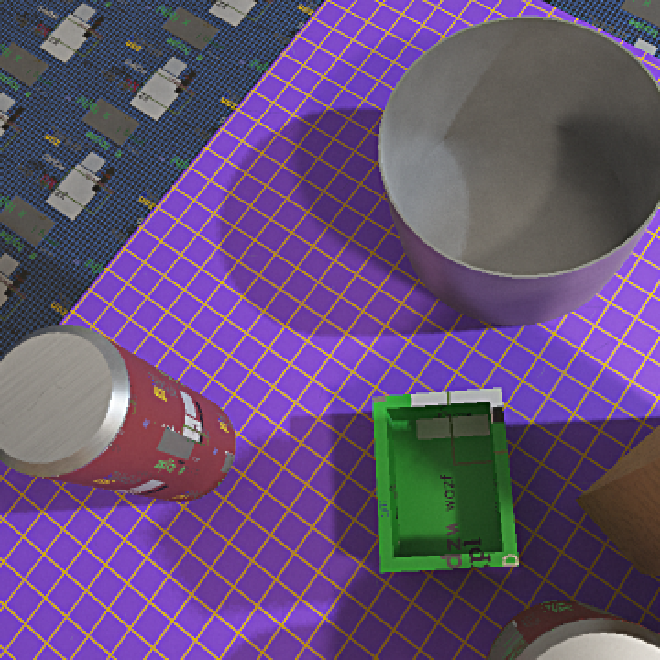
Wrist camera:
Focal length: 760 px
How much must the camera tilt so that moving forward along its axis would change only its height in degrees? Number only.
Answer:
19
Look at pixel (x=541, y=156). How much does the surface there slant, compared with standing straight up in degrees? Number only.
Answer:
90
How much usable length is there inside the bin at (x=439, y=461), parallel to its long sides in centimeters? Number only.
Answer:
6
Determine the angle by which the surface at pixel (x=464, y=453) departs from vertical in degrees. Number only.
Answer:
90
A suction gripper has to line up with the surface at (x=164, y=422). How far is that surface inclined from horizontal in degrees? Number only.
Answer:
90
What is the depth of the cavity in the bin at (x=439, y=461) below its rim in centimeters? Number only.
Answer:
3
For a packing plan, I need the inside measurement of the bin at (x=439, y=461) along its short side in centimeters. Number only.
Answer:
5
